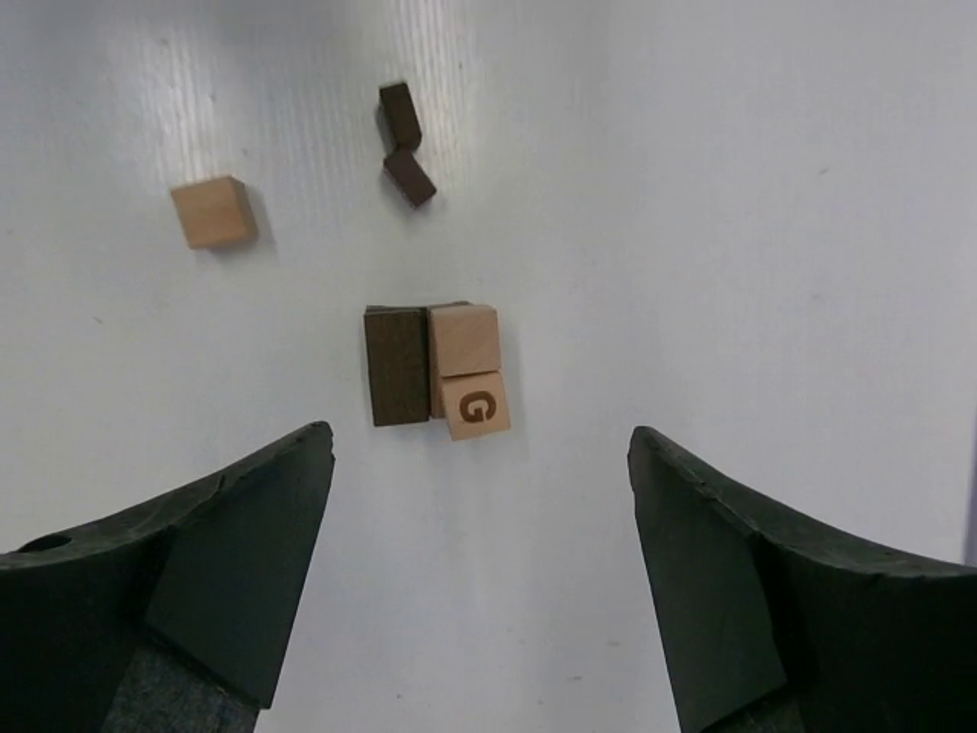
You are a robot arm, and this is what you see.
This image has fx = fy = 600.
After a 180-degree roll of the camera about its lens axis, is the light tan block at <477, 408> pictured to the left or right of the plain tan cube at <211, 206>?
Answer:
Left.
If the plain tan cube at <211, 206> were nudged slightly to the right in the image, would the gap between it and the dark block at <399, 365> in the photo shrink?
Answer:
Yes.
